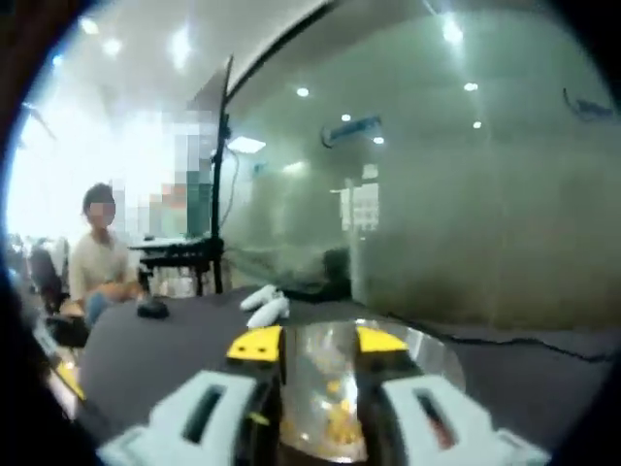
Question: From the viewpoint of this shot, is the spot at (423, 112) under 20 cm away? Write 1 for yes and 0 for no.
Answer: 0

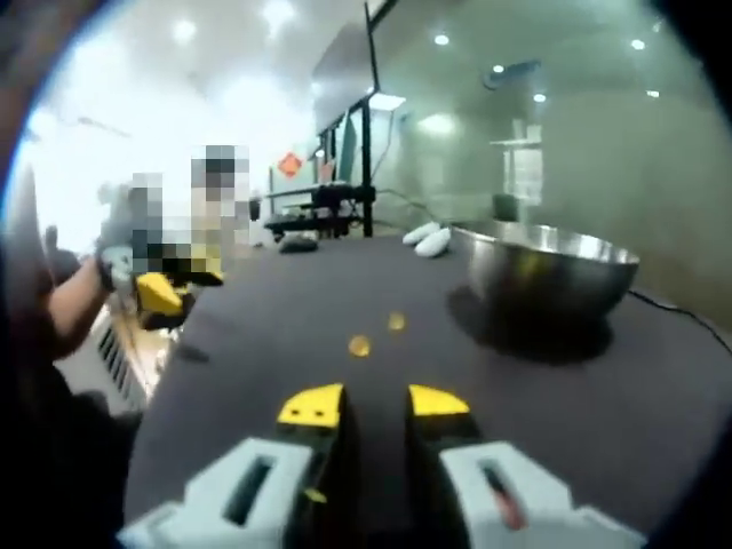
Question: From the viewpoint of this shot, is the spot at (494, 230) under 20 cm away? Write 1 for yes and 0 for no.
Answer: 0

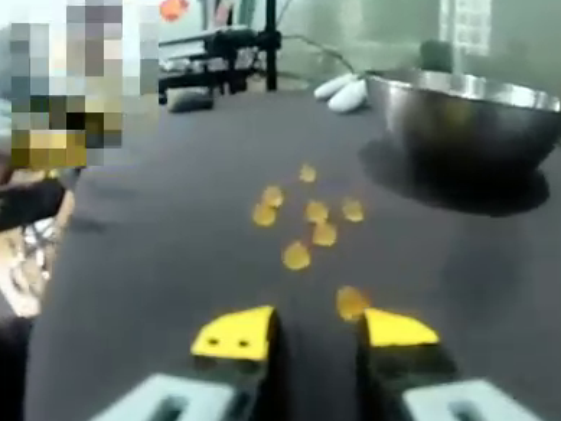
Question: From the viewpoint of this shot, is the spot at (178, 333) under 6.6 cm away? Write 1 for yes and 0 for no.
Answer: 0

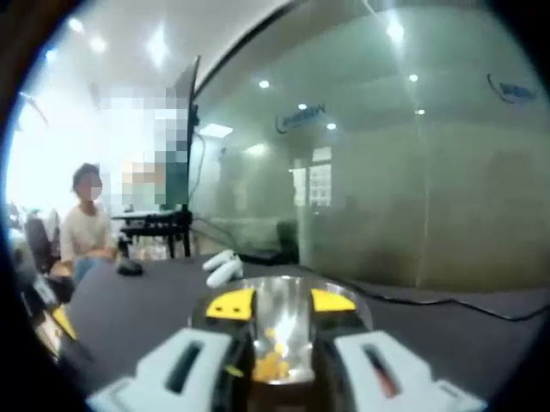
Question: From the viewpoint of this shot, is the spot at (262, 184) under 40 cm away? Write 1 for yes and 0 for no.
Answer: 0

